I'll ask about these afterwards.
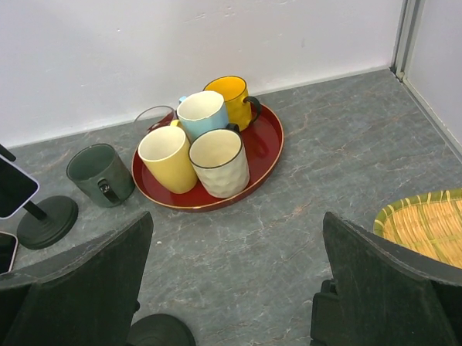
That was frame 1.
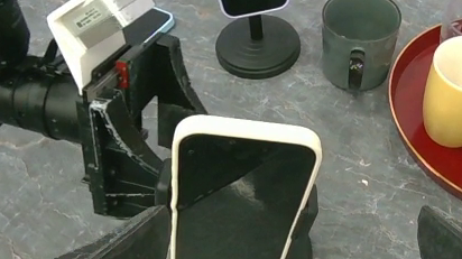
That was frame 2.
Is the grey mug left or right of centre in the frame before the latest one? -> left
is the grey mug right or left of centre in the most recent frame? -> right
